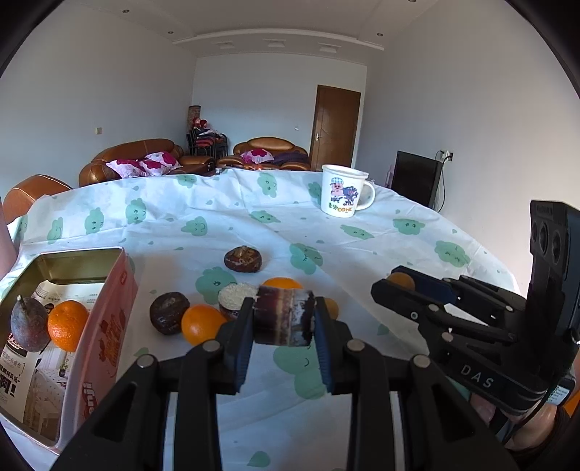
1. Estimate how far from the lens pixel (x=252, y=366) is. [m] Digits only.
0.15
2. Estimate how far from the lens pixel (x=364, y=141) is. [m] Digits only.
3.62
3. Estimate how far from the lens pixel (x=150, y=124) is. [m] Digits only.
2.69
4. Estimate how far from the lens pixel (x=345, y=160) is. [m] Digits only.
4.13
